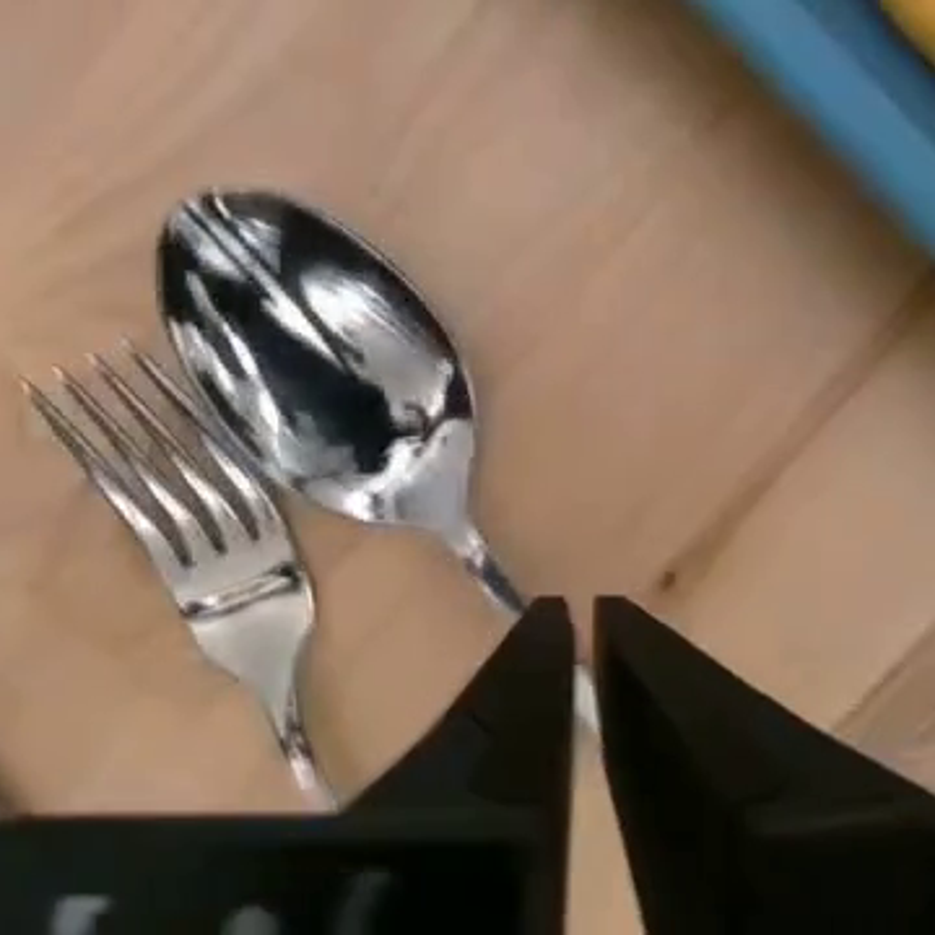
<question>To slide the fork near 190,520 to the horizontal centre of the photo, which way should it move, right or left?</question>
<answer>right</answer>
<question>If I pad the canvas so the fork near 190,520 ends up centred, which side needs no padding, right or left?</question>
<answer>right</answer>
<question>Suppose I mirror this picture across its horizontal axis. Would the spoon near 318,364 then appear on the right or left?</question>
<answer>left</answer>
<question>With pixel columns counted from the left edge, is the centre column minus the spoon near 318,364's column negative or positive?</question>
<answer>positive</answer>
